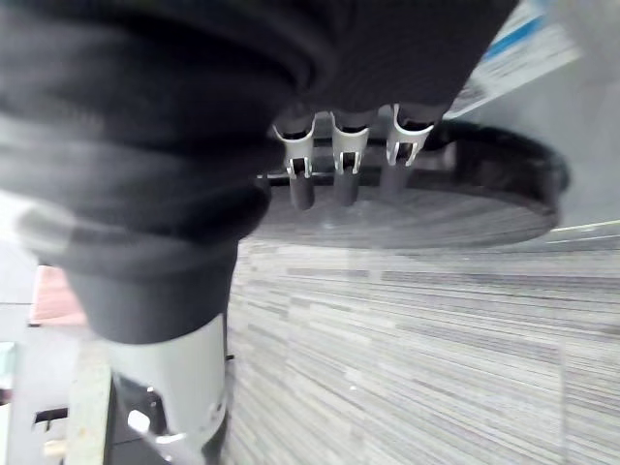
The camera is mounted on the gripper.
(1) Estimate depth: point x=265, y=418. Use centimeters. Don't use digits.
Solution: One hundred forty centimetres
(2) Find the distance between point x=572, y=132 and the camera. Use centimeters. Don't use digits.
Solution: Twenty-three centimetres
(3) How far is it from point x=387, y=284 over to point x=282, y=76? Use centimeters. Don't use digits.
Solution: Eighty-two centimetres
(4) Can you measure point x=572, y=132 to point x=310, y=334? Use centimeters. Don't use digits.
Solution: One hundred one centimetres
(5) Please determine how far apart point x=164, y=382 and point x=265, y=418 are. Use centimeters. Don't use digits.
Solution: One hundred forty-nine centimetres
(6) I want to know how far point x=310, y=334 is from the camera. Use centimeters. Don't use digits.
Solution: One hundred fourteen centimetres
